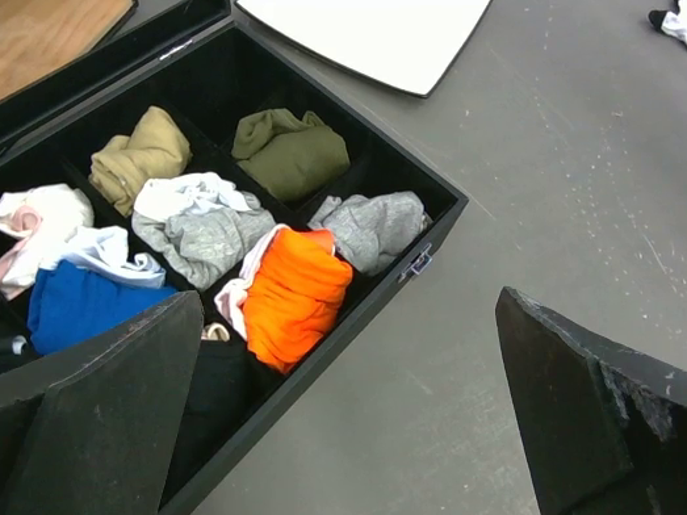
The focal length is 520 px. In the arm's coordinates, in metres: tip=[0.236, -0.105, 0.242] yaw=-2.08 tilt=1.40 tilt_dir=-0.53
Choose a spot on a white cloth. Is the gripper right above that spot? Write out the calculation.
White cloth: at (195, 193)
Spot straight below the gripper: (312, 434)
Error right in the picture ≈ -0.088 m
Error up in the picture ≈ 0.144 m
Picture right, in the arm's axes = (cos(yaw), sin(yaw)) = (cos(-2.08), sin(-2.08)) = (-0.487, -0.873)
Picture up, in the arm's axes = (-sin(yaw), cos(yaw)) = (0.873, -0.487)
Move = error right × picture right + error up × picture up = -0.088 × (-0.487, -0.873) + 0.144 × (0.873, -0.487) = (0.169, 0.007) m
Target = tip + move = (0.236, -0.105) + (0.169, 0.007) = (0.405, -0.098) m
Distance to move = √(0.169² + 0.007²) = 0.169 m
Lined up (within 0.02 m)? 0.169 ≥ 0.02, so no
